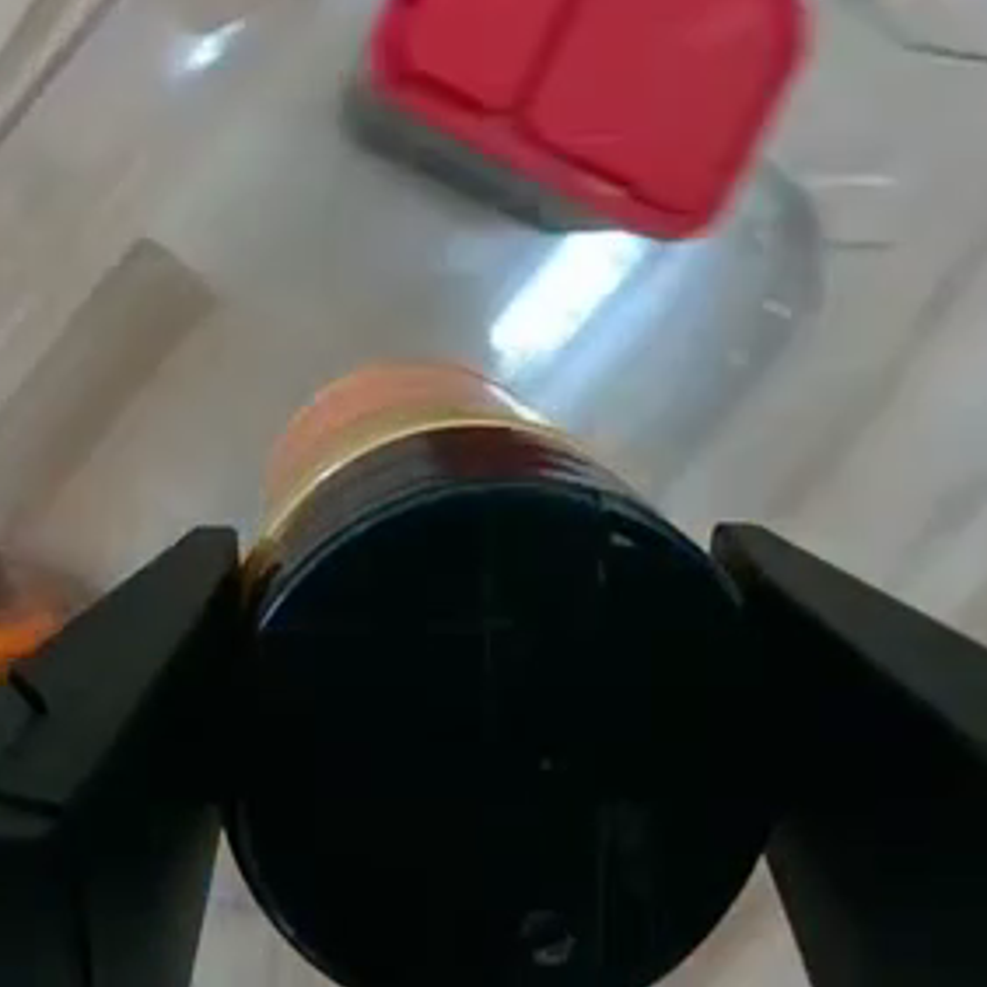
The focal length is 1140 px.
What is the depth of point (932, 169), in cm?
27.7
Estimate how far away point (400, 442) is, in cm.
10.4
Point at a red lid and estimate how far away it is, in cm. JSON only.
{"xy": [586, 43], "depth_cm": 18.1}
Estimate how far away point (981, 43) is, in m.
0.274
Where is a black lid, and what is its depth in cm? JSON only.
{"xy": [498, 820], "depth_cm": 8.6}
